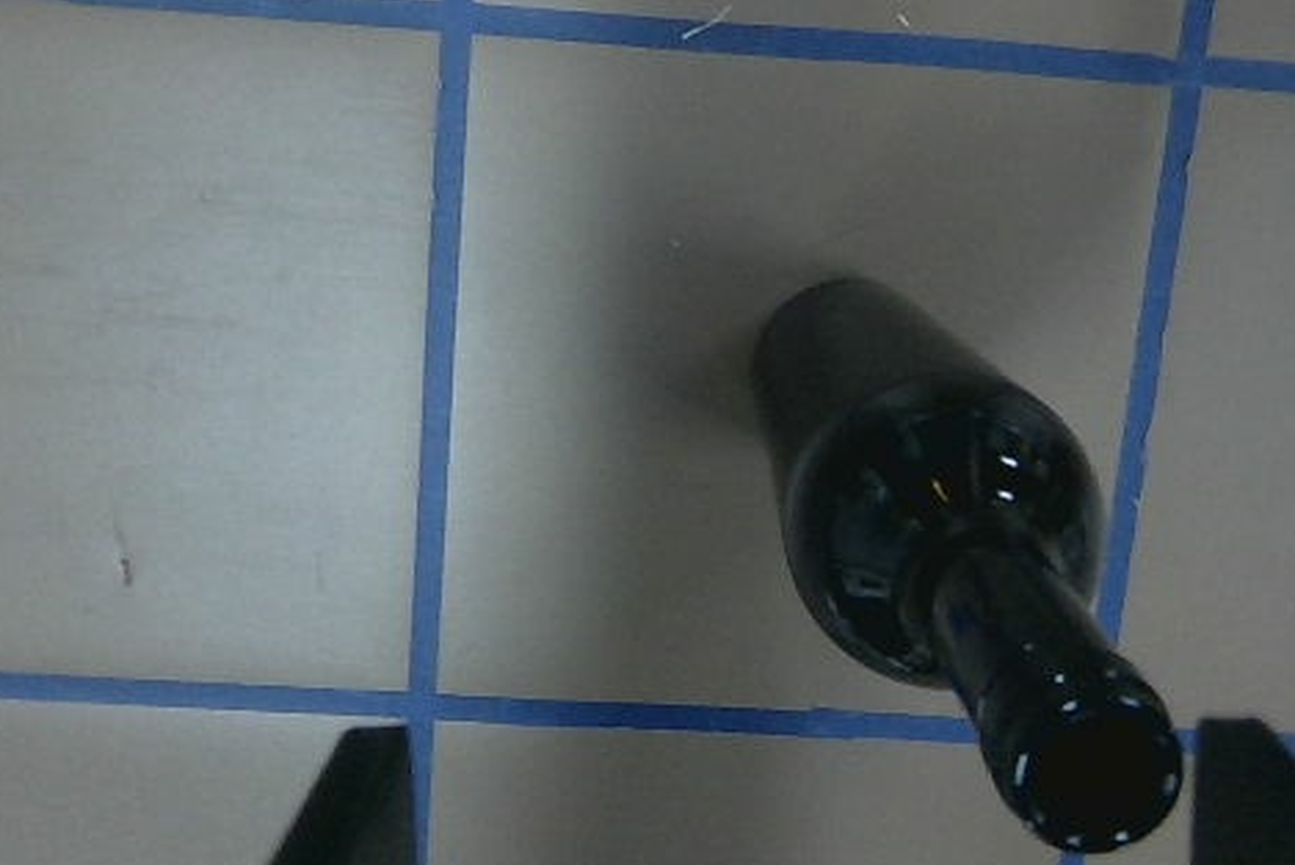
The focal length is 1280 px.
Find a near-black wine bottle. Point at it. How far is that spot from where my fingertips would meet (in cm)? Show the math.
Where the fingertips would meet: at (793, 750), depth: about 16.0 cm
Near-black wine bottle: at (937, 493), depth: about 26.8 cm
Forward = object depth - fingertip depth = 26.8 - 16.0 = 10.8 cm
Right of the fingertips: about 3.8 cm
Down from the fingertips: about -1.5 cm
Distance = sqrt(forward^2 + right^2 + down^2) = sqrt(10.8^2 + 3.8^2 + (-1.5)^2) = 11.5 cm
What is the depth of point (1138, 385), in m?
0.440
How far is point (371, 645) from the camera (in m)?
0.446
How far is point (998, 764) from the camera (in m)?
0.195
